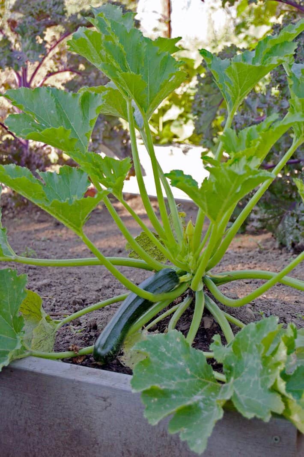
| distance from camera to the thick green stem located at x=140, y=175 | 136.7 cm |
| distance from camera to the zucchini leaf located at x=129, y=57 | 134.6 cm |
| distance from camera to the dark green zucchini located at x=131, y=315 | 134.2 cm |
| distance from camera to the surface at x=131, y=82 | 128.4 cm |
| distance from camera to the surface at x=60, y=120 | 136.9 cm |
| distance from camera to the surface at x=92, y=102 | 134.8 cm |
